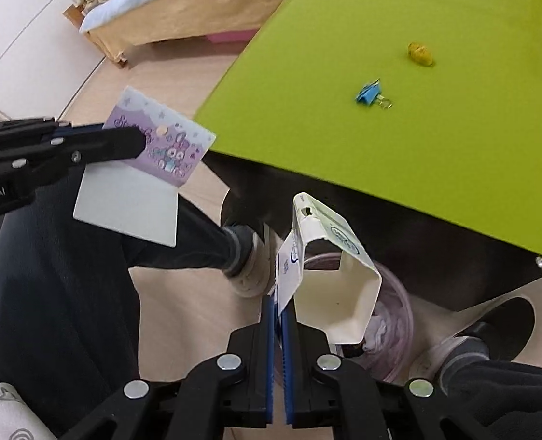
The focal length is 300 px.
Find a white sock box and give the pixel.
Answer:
(336,286)

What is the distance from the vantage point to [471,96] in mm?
222

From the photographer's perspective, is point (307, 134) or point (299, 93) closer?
point (307, 134)

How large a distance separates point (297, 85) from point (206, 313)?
544mm

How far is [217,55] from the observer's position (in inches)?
42.26

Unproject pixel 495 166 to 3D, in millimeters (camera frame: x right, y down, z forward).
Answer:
(186, -47, 192)

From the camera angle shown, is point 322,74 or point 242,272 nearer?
point 322,74

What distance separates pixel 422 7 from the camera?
0.956 feet

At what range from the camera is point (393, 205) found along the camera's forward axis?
0.726 ft

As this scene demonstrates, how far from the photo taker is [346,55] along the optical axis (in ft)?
0.967

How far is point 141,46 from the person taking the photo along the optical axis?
57.52 inches

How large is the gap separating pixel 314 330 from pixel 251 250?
492 millimetres

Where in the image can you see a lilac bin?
(389, 319)

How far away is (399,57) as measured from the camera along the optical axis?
0.268 metres

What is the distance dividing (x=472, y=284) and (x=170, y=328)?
2.168 feet

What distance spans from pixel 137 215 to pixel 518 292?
0.647 m

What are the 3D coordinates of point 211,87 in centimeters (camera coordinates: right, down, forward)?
(-21.7, -48.6, 99.6)

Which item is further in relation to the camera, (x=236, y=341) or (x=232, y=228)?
(x=232, y=228)

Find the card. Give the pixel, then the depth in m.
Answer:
(162, 151), 0.158 m

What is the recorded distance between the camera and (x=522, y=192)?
6.91 inches
